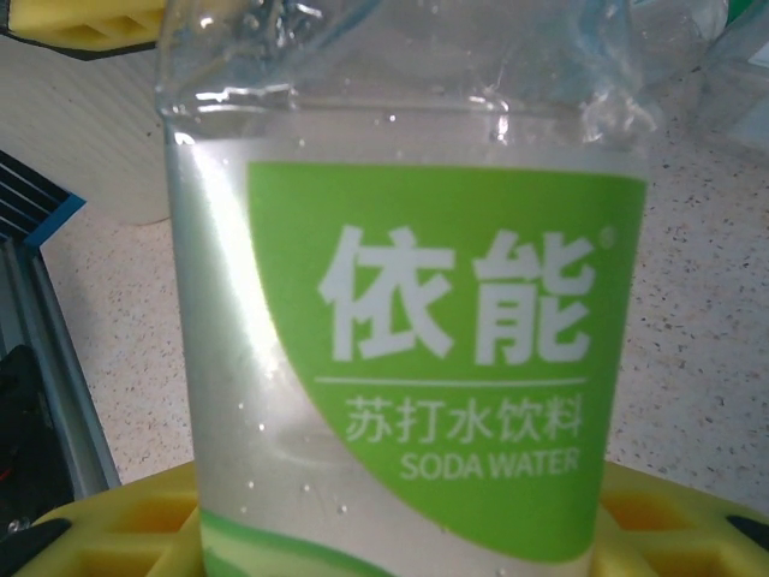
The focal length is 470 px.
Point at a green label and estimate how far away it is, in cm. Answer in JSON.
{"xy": [447, 301], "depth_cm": 4.7}
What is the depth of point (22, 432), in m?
0.374
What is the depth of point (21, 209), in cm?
58.2
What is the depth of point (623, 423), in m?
0.226
